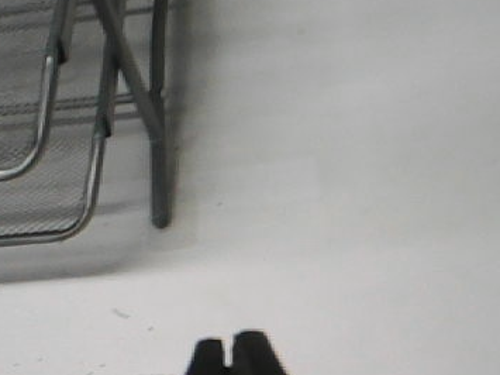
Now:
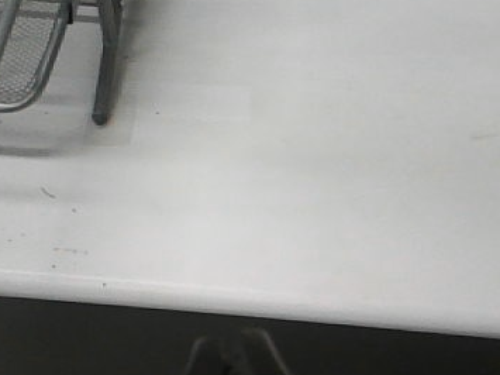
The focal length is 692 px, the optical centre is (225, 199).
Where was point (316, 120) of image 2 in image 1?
[393, 181]
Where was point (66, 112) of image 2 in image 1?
[126, 219]
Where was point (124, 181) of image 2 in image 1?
[197, 286]
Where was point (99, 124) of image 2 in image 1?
[160, 228]
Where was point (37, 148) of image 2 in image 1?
[102, 266]
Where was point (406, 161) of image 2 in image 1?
out of view
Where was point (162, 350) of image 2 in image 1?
out of view
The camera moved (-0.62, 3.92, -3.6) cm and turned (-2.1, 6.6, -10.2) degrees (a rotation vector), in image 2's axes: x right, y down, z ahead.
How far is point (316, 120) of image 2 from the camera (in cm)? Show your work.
Same point in image 1: (393, 181)
Lens distortion: small
Without the rotation = (393, 181) rotated by (2.1, -6.6, 10.2) degrees = (314, 179)
Parallax in y = 179 - 120 = 59 px
Pixels from centre = 179 - 199 = -20 px
Depth = (focal length · move down - pixels from centre · move ahead) / parallax = (692 · 3.92 - (-20) · (-3.6)) / 59 = (2712.64 - 72) / 59 = 2640.64 / 59 = 44.8 cm
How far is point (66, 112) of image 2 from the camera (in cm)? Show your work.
Same point in image 1: (126, 219)
Lens distortion: small
Without the rotation = (126, 219) rotated by (2.1, -6.6, 10.2) degrees = (44, 168)
Parallax in y = 168 - 112 = 56 px
Pixels from centre = 168 - 199 = -31 px
Depth = (focal length · move down - pixels from centre · move ahead) / parallax = (692 · 3.92 - (-31) · (-3.6)) / 56 = (2712.64 - 111.6) / 56 = 2601.04 / 56 = 46.4 cm
